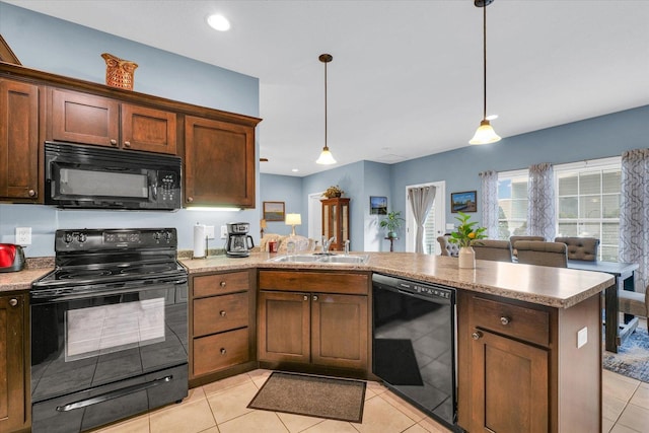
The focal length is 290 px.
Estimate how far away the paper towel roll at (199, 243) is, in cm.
254.3
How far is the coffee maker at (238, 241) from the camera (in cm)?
267.6
